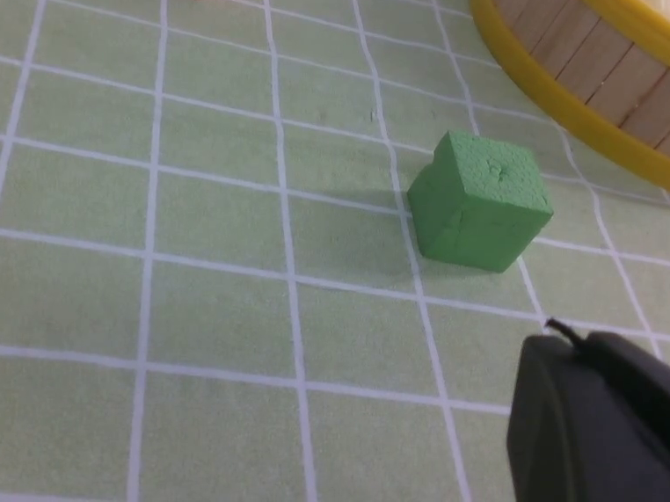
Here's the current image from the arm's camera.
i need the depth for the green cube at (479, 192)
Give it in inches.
I'd say 10.5 in.

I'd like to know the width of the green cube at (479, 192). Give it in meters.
That'd be about 0.051 m.

